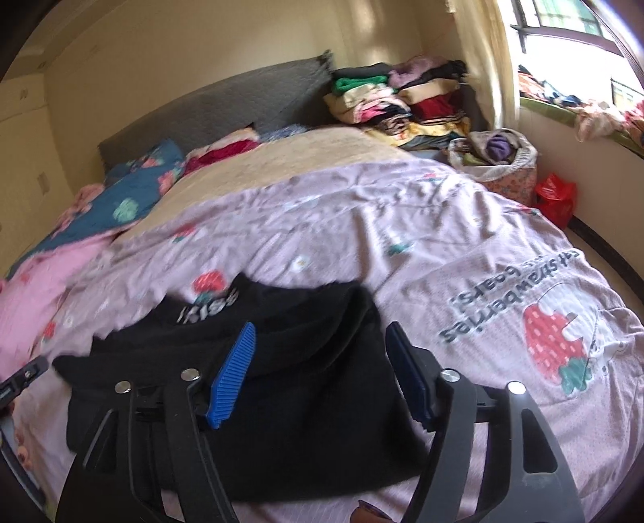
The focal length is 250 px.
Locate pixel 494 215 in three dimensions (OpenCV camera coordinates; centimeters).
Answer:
(29.0, -8.1, 33.1)

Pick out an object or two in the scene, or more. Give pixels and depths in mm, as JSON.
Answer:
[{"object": "lilac quilt", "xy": [362, 225], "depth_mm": 383}]

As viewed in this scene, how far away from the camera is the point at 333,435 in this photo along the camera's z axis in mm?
151

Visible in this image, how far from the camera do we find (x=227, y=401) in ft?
0.23

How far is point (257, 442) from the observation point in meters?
0.15

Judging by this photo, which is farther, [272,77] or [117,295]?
[272,77]

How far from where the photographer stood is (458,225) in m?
0.34

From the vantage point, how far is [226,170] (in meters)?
1.08

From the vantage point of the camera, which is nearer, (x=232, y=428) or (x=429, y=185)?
(x=232, y=428)

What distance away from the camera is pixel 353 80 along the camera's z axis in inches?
48.48

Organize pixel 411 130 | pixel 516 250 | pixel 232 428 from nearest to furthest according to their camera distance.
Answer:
pixel 232 428, pixel 516 250, pixel 411 130

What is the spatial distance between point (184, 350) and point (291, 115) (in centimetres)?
184.3

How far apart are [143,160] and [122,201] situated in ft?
2.83

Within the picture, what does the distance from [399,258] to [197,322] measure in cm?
26.7

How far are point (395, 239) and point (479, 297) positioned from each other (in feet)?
0.50

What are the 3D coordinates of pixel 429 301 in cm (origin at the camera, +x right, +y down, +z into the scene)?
(11.7, 4.0, 24.6)

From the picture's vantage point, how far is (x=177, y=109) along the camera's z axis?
1440mm

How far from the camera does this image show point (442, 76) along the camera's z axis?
1176 mm
